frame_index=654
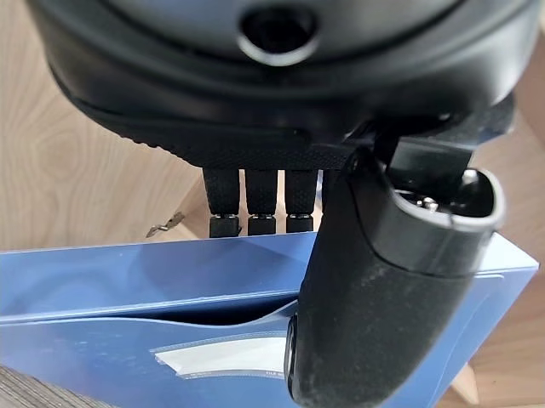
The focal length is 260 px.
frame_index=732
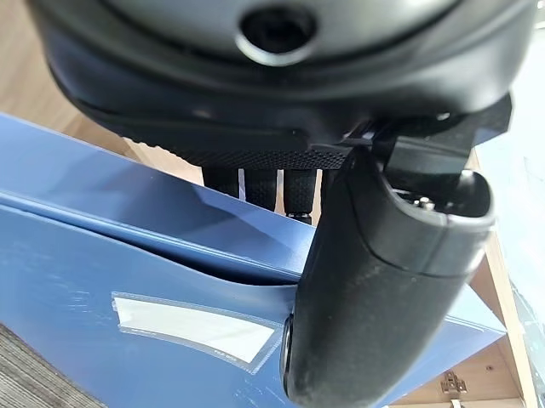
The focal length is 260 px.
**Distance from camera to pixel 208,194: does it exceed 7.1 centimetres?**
Yes

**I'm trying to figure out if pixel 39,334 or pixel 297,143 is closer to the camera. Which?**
pixel 297,143

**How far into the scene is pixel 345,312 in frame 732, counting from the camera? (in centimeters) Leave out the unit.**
7.0

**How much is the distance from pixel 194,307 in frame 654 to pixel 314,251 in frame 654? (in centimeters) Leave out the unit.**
5.4

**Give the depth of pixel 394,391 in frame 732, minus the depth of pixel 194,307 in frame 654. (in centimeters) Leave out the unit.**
5.2

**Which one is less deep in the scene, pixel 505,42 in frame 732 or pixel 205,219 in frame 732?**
pixel 505,42 in frame 732

